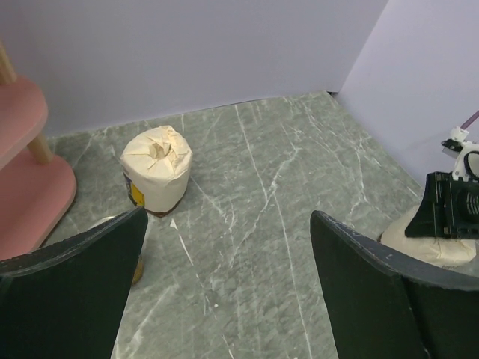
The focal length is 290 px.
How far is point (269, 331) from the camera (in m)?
0.454
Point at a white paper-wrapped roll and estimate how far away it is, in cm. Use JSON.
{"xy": [157, 157], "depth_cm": 48.1}
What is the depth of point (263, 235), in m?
0.559
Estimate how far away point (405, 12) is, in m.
0.705
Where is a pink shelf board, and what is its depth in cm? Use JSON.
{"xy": [37, 192], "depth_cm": 49.4}
